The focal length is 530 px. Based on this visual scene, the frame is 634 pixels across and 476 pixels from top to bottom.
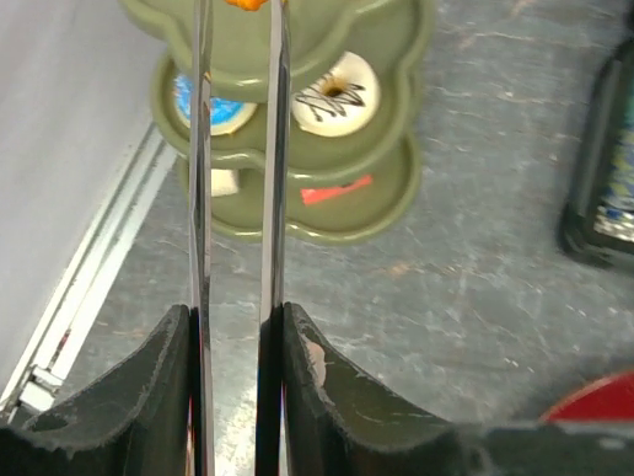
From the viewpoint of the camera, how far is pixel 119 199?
58.4cm

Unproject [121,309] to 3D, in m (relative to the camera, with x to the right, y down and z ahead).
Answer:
(-0.207, 0.075, 0.535)

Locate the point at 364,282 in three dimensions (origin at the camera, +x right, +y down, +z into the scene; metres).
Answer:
(0.044, 0.044, 0.534)

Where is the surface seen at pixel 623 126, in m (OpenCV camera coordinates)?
(0.264, -0.097, 0.504)

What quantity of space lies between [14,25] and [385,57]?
29.7 centimetres

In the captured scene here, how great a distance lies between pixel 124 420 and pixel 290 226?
469mm

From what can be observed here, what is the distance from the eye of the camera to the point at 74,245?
0.58 metres

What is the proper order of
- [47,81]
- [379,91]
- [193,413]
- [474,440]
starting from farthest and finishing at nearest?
[47,81], [379,91], [193,413], [474,440]

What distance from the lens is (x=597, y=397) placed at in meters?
0.49

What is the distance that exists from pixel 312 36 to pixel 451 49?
1.074 ft

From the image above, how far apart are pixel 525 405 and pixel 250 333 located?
0.848ft

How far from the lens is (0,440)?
0.03 m

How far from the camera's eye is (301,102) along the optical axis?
406mm

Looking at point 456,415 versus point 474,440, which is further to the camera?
point 456,415

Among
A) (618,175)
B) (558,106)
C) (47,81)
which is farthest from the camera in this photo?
(558,106)

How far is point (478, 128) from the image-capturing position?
1.876ft

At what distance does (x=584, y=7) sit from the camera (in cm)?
60.4

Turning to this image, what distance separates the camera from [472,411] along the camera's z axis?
50.0 cm

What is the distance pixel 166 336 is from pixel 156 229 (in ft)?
1.54

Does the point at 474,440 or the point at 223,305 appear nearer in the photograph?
the point at 474,440

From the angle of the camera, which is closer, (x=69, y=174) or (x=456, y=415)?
(x=456, y=415)

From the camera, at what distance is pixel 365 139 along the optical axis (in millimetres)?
414

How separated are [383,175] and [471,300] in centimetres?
14.8
